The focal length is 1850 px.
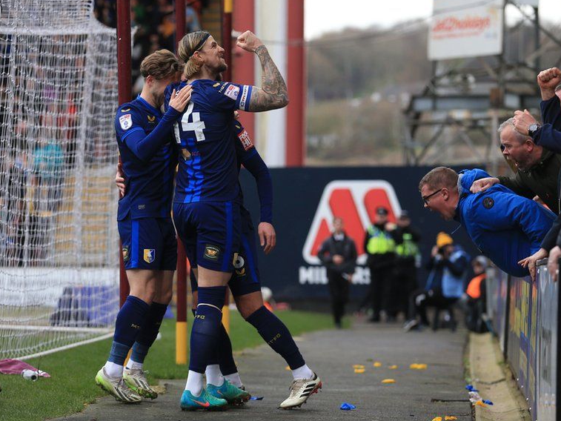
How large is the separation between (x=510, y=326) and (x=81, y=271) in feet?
20.6

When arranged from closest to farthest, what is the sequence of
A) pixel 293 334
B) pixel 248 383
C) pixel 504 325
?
pixel 248 383 → pixel 504 325 → pixel 293 334

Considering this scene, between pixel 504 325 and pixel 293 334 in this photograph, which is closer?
pixel 504 325

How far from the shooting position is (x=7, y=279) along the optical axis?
54.0ft

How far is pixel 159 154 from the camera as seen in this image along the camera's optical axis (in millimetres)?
11340

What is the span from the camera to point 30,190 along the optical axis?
17288 mm

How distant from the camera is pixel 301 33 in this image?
145 feet

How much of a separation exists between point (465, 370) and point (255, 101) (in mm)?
7354

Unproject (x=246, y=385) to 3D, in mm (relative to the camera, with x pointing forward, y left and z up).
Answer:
(14061, 259, -1325)

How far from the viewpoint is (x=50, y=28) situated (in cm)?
1735

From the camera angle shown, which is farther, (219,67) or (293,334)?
(293,334)

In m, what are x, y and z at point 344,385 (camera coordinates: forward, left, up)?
(14.28, -0.49, -1.35)

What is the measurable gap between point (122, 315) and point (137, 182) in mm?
816

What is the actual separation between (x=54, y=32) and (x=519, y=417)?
291 inches

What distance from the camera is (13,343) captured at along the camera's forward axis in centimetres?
1602

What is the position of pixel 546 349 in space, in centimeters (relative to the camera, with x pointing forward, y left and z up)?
(935, -134, -70)

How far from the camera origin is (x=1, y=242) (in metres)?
15.9

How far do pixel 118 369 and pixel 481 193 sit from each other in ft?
7.98

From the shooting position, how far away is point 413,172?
1374 inches

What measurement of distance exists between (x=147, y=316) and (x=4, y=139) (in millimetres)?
4499

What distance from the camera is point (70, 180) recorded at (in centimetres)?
1928

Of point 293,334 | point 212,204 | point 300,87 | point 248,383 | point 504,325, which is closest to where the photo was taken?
point 212,204

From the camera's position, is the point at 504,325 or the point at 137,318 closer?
the point at 137,318
